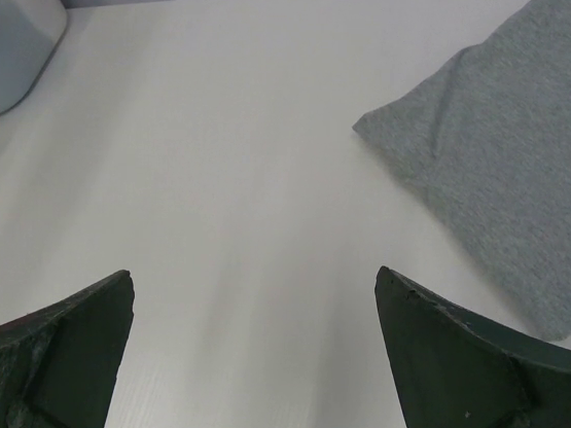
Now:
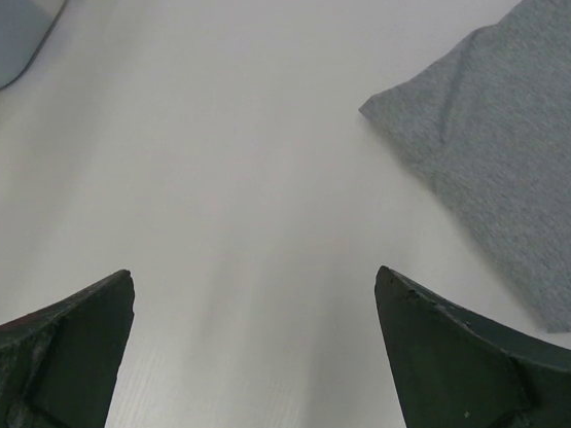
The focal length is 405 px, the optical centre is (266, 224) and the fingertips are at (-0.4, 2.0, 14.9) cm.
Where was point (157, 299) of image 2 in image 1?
[159, 309]
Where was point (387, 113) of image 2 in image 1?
[379, 130]
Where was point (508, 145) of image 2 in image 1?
[497, 159]
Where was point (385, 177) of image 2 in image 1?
[379, 192]
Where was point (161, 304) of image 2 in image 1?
[163, 314]
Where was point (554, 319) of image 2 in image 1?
[546, 327]
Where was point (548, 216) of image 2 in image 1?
[537, 227]
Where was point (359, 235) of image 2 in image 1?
[356, 246]
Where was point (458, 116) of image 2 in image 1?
[448, 132]
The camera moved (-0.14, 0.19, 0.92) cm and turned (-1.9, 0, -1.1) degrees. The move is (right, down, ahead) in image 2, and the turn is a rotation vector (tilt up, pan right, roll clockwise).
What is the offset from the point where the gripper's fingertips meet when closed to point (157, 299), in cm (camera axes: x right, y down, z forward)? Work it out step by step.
In image 1: (159, 309)
Lens distortion: small
Corrected for the turn = (159, 309) rotated by (1.9, 0, 1.1) degrees = (158, 293)
Shift in y = 293 − 299 = -6 px, too small to triangulate
Depth ≈ 34.9 cm
Right of the camera = (x − centre x) × depth / focal length = (157 − 266) × 34.9 / 405 = -9.4 cm
Down from the camera = (y − centre y) × depth / focal length = (299 − 224) × 34.9 / 405 = 6.5 cm
From the fingertips = (right, down, depth) − fingertips = (-9.4, 6.5, 34.9) − (-0.4, 2.0, 14.9) = (-9.0, 4.5, 20.0) cm
Between the fingers? no
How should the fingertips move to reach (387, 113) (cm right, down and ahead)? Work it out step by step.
In image 1: (379, 130)
Lens distortion: small
Corrected for the turn = (379, 130) rotated by (1.9, 0, 1.1) degrees = (382, 118)
Shift in x = 382 − 387 = -5 px, too small to triangulate
Depth ≈ 33.5 cm
Right of the camera = (x − centre x) × depth / focal length = (387 − 266) × 33.5 / 405 = 10.0 cm
Down from the camera = (y − centre y) × depth / focal length = (113 − 224) × 33.5 / 405 = -9.2 cm
From the fingertips = (right, down, depth) − fingertips = (10.0, -9.2, 33.5) − (-0.4, 2.0, 14.9) = (10.4, -11.2, 18.6) cm
Between the fingers? no
